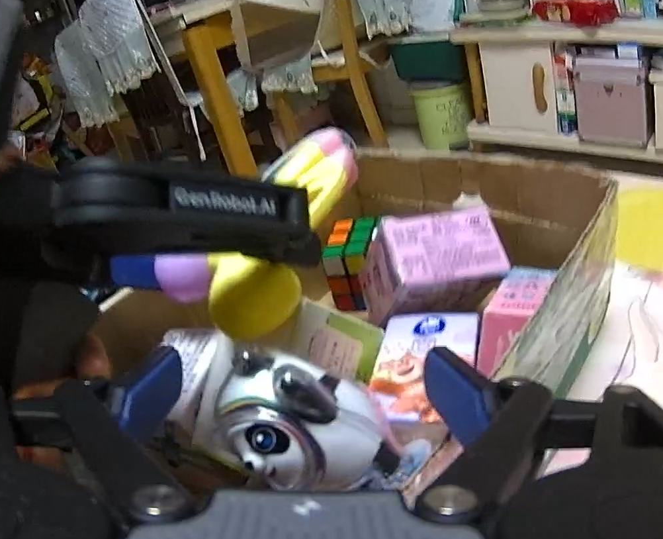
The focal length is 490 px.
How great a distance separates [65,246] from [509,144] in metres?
1.451

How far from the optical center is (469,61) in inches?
50.97

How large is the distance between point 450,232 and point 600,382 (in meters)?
0.125

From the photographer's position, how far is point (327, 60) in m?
1.449

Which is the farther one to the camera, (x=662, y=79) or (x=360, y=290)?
(x=662, y=79)

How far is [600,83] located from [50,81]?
3.123m

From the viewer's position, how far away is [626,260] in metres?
0.321

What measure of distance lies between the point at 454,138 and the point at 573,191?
133.4 cm

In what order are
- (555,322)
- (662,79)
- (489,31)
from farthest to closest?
(489,31)
(662,79)
(555,322)

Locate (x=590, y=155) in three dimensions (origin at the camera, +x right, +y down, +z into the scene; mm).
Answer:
(733, -307, 1222)

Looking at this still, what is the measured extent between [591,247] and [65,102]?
11.258 feet

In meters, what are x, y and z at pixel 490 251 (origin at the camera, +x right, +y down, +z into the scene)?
(0.089, -0.009, 0.266)

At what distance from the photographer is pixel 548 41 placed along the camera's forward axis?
1.087 metres

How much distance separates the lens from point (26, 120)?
2.597m

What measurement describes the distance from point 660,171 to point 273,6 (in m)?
1.188

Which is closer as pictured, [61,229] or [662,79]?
[61,229]

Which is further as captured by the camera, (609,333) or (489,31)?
(489,31)

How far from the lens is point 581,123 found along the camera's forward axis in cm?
112.6

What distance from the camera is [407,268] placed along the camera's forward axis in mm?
260

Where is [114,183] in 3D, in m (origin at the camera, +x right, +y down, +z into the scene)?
(-0.058, -0.022, 0.121)

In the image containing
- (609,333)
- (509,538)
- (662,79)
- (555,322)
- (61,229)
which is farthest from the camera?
(662,79)

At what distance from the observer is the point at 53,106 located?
271.6 cm

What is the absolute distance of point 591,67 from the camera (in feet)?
3.337
